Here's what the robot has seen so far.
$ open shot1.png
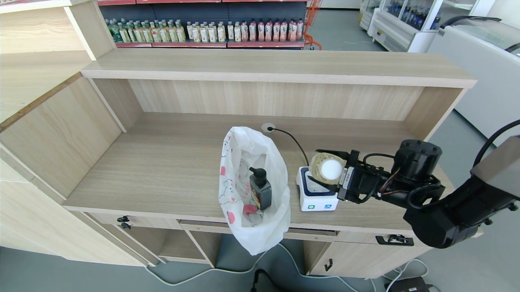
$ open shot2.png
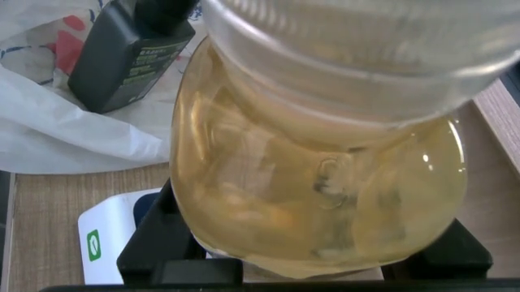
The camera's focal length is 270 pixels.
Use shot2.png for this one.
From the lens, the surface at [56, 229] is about 18.4 cm away.
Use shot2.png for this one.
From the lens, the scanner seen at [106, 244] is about 15.9 cm away.
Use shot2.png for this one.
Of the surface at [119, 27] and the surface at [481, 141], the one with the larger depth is the surface at [481, 141].
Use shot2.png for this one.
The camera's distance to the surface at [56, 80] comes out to 21.8 cm.
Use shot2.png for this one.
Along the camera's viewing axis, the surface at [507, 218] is 22.5 cm out.
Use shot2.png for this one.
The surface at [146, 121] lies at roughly 25.4 cm from the camera.
